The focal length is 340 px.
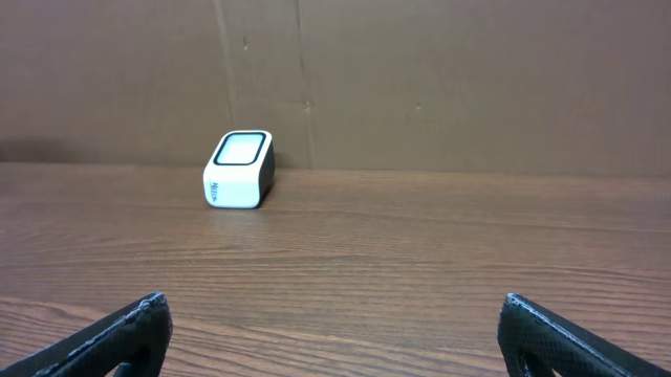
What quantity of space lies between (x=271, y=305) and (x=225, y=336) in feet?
0.170

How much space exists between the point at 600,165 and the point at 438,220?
1.051ft

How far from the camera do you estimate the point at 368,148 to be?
624 mm

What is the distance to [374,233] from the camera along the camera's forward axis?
0.452m

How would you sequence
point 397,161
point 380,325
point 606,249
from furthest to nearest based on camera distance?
point 397,161 > point 606,249 > point 380,325

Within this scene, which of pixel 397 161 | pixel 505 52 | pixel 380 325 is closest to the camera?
pixel 380 325

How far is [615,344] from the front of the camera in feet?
0.932

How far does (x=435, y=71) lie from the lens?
0.547 metres

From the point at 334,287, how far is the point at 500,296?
6.60 inches

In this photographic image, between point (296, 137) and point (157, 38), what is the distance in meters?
0.310

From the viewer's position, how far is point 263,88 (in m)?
0.616

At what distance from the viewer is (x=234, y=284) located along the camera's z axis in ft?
1.235

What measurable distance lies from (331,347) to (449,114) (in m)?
0.428

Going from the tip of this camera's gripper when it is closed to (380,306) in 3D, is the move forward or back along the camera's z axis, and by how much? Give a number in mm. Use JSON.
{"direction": "forward", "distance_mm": 242}

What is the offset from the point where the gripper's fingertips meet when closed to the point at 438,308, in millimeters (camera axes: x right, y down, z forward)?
(104, 84, 235)

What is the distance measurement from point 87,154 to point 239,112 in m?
0.415

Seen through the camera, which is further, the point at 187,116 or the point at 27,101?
the point at 27,101

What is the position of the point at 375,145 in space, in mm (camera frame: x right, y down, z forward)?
(79, -76, 619)

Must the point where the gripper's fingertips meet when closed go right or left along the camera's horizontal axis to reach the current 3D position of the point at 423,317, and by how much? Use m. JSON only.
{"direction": "right", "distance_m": 0.086}

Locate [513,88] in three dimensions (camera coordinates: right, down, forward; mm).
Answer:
(287, -156, 536)

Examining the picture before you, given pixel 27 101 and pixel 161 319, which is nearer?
pixel 161 319

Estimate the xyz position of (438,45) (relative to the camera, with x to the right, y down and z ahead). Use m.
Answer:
(0.167, -0.222, 0.531)

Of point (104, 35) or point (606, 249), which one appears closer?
point (606, 249)

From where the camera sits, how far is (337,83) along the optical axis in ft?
1.923

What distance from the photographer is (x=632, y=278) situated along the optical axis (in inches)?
13.83

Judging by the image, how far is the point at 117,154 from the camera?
29.74 inches

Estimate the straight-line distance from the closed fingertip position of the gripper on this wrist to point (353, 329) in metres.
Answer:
0.240
